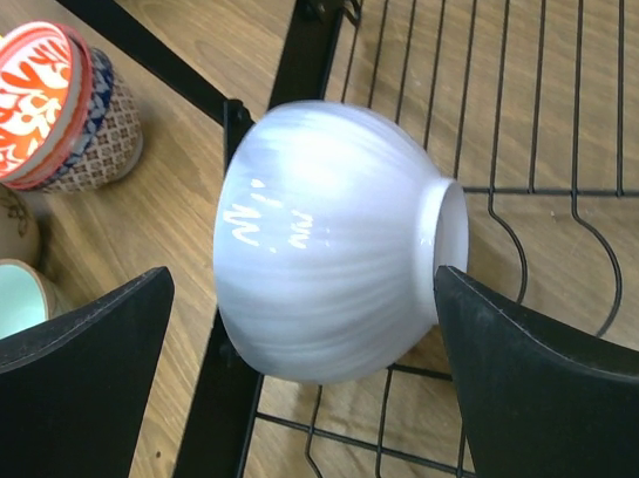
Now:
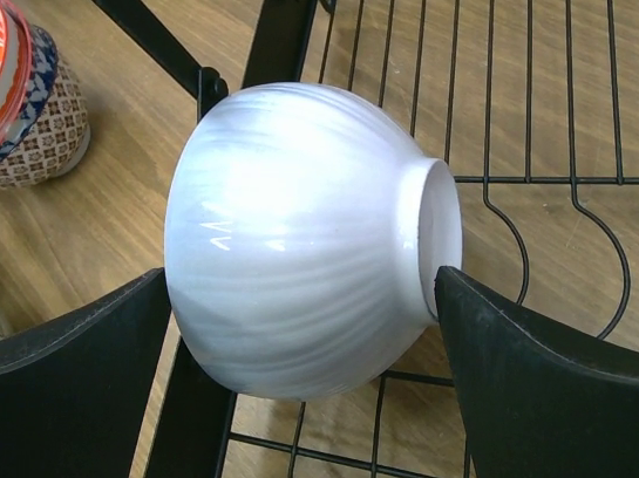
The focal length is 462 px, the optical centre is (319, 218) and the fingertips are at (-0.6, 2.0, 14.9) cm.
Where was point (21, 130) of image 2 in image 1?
[84, 143]
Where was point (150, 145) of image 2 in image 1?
[194, 153]
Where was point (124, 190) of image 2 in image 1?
[172, 193]
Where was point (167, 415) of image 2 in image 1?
[201, 391]
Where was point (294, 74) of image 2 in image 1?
[320, 87]
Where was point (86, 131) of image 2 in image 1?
[139, 140]
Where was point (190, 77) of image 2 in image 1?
[216, 108]
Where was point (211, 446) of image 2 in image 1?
[239, 423]
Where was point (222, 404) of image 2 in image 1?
[250, 385]
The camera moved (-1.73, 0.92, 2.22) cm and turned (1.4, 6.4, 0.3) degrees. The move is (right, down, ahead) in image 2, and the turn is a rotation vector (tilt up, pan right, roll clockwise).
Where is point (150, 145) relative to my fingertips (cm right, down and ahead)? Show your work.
Match in image 1: (194, 153)
Lens distortion: small
Corrected for the turn = (194, 153) rotated by (-1.4, -6.4, -0.3) degrees = (137, 163)
Shift in y = 163 - 145 = 18 px
Pixels from centre = 163 - 218 = -55 px
Depth = (focal length · move down - pixels from centre · move ahead) / shift = (462 · 0.92 - (-55) · 2.22) / 18 = (425.04 - (-122.1)) / 18 = 547.14 / 18 = 30.4 cm
Right of the camera = (x - centre x) · depth / focal length = (150 - 319) · 30.4 / 462 = -11.1 cm
Down from the camera = (y - centre y) · depth / focal length = (145 - 218) · 30.4 / 462 = -4.8 cm
From the fingertips = (right, down, depth) - fingertips = (-11.1, -4.8, 30.4) - (-0.6, 2.0, 14.9) = (-10.5, -6.8, 15.5) cm
Between the fingers? no
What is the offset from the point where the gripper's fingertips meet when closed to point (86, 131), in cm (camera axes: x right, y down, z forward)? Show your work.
Match in image 1: (139, 140)
Lens distortion: small
Corrected for the turn = (139, 140) rotated by (-1.4, -6.4, -0.3) degrees = (77, 149)
Shift in y = 149 - 131 = 18 px
Pixels from centre = 149 - 218 = -69 px
Depth = (focal length · move down - pixels from centre · move ahead) / shift = (462 · 0.92 - (-69) · 2.22) / 18 = (425.04 - (-153.18)) / 18 = 578.22 / 18 = 32.1 cm
Right of the camera ≈ -16.4 cm
Down from the camera ≈ -6.1 cm
From the fingertips = (right, down, depth) - fingertips = (-16.4, -6.1, 32.1) - (-0.6, 2.0, 14.9) = (-15.8, -8.1, 17.2) cm
Between the fingers? no
